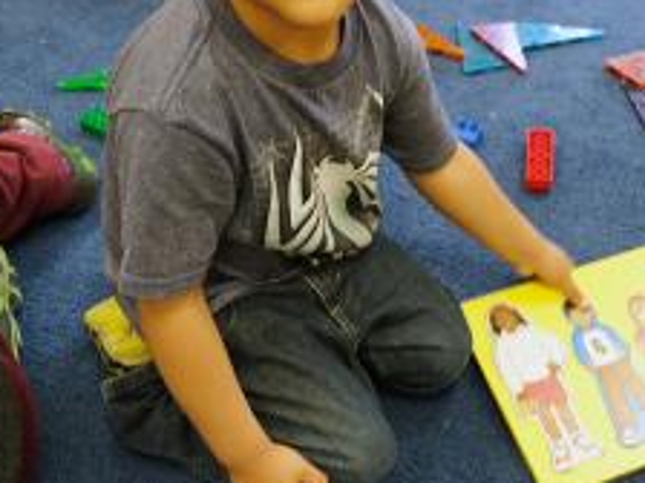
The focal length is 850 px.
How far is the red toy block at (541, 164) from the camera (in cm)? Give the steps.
Endpoints: (541, 125), (538, 194)
True span: about 8.7 cm
Span in pixels = sqrt((541 - 538)^2 + (194 - 125)^2) = 69 px
Depth = focal length * true span / span in pixels = 850 * 8.7 / 69 = 107.2 cm
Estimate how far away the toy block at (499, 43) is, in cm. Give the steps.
Endpoints: (473, 25), (527, 71)
True span: about 10.7 cm
Span in pixels = sqrt((527 - 473)^2 + (71 - 25)^2) = 71 px
Depth = focal length * true span / span in pixels = 850 * 10.7 / 71 = 128.1 cm
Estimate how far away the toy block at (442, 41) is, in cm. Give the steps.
Endpoints: (416, 30), (464, 57)
True span: about 8.2 cm
Span in pixels = sqrt((464 - 416)^2 + (57 - 30)^2) = 55 px
Depth = focal length * true span / span in pixels = 850 * 8.2 / 55 = 126.7 cm
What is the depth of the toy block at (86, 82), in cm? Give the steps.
Endpoints: (56, 86), (108, 79)
True span: about 7.6 cm
Span in pixels = sqrt((108 - 56)^2 + (86 - 79)^2) = 52 px
Depth = focal length * true span / span in pixels = 850 * 7.6 / 52 = 124.2 cm
